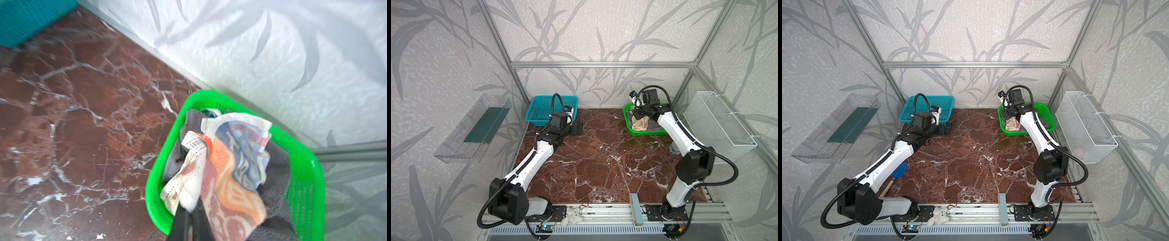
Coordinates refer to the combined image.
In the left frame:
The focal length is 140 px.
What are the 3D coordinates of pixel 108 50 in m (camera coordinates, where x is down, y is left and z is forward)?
(-0.179, 0.215, 0.365)

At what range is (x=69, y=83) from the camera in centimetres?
31.7

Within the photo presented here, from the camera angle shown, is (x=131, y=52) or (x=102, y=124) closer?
(x=102, y=124)

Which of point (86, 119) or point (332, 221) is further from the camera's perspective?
point (332, 221)

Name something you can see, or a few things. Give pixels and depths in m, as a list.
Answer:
- dark grey towel [278, 188]: 0.285 m

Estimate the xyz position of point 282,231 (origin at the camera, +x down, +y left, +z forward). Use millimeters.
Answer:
(203, -184, 266)

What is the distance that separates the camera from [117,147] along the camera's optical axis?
311 millimetres

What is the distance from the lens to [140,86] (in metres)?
0.36

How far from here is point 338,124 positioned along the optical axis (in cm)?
34.3

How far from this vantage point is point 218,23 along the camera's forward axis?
0.29 metres

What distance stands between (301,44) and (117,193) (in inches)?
17.96

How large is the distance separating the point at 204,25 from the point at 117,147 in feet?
1.07

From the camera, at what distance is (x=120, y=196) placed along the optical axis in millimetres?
288

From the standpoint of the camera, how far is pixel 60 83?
312 millimetres

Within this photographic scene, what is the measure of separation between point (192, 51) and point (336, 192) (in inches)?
20.92

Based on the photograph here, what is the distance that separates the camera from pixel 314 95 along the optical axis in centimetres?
31.4

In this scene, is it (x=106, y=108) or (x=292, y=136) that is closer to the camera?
(x=106, y=108)

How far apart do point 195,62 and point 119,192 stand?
36.6 centimetres
